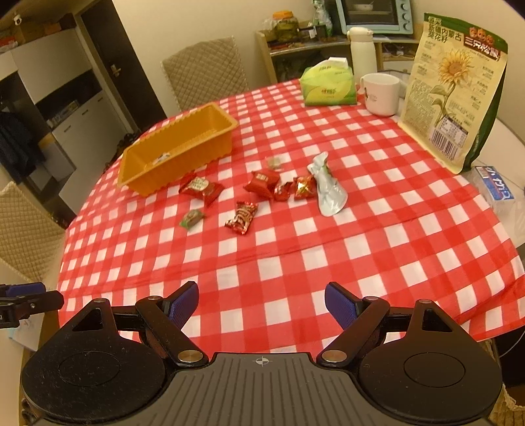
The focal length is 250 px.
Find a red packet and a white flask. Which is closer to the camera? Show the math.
Red packet: at (197, 187), depth ≈ 39.9 cm
White flask: at (361, 37), depth ≈ 44.7 cm
Compare the depths: 39.9 < 44.7
Closer to the camera: red packet
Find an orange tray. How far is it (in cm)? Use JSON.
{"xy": [188, 151], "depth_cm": 44.4}
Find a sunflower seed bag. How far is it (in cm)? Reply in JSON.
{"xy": [451, 130], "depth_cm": 29.0}
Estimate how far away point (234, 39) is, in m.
1.017
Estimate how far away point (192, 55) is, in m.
1.052
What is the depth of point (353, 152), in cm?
39.9
